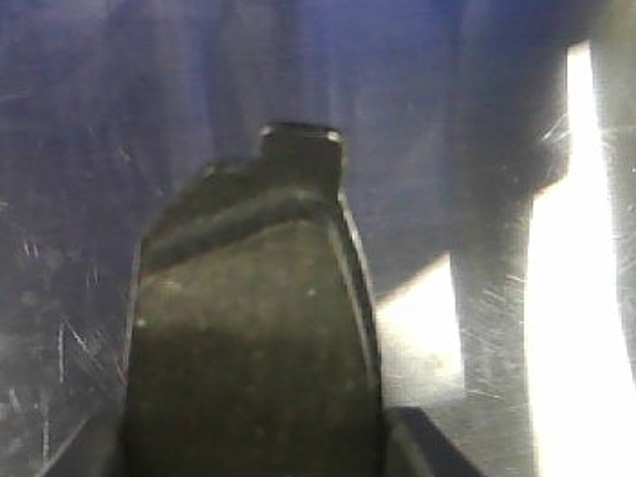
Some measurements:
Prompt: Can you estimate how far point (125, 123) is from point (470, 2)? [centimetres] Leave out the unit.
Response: 16.5

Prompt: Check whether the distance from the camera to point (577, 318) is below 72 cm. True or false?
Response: True

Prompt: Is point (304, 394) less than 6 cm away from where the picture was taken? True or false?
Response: False

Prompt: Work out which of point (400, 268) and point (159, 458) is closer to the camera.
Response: point (159, 458)

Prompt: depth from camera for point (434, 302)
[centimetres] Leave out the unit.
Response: 32.3

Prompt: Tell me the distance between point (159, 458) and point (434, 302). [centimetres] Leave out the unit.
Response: 21.9

